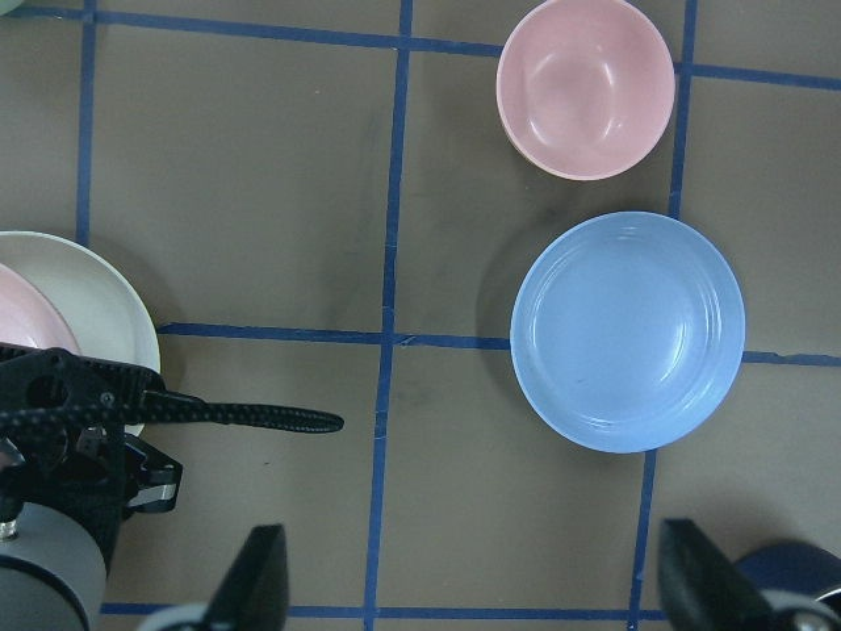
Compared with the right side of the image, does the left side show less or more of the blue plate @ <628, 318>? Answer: less
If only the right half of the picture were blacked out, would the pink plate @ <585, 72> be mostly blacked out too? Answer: yes
